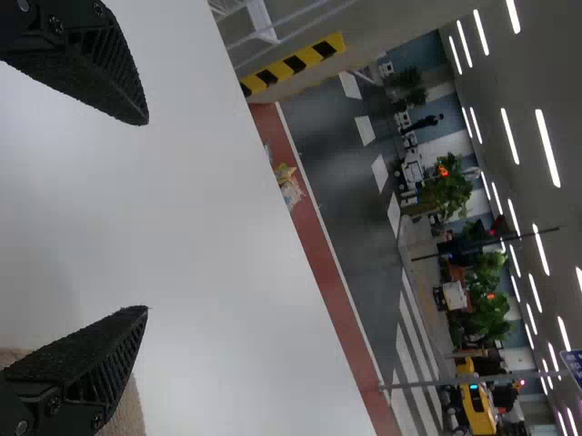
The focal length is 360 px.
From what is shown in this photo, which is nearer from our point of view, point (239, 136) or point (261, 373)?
point (261, 373)

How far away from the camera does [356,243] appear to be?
427.1 centimetres

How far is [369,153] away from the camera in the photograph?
680.1 centimetres

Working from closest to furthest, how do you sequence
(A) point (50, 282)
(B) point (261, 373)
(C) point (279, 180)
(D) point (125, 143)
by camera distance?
(A) point (50, 282) < (D) point (125, 143) < (B) point (261, 373) < (C) point (279, 180)

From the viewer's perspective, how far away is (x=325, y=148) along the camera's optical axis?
416.1 cm

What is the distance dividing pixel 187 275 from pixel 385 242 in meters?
5.716

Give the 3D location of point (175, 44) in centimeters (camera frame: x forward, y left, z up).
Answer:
(45.9, 14.8, 22.1)

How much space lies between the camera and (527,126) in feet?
19.957

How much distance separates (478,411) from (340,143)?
5.316 m

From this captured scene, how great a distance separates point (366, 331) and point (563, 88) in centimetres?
382.9

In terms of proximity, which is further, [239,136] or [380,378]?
[380,378]

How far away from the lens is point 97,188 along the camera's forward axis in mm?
298

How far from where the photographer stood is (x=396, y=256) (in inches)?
247.93

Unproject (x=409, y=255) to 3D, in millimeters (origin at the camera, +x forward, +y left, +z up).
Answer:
(7242, -2421, -838)

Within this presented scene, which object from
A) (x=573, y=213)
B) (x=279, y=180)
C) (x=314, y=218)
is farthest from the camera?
(x=573, y=213)

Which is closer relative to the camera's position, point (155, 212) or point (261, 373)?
point (155, 212)

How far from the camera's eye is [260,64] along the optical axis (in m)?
2.126

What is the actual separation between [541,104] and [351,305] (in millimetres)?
4331

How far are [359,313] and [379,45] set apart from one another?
251.6 centimetres

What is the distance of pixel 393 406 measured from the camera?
381.7 centimetres

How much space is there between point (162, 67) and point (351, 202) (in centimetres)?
426.3

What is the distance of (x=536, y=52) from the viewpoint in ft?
15.719

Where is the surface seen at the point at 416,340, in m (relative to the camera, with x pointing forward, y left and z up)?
(5.876, -2.092, -2.083)
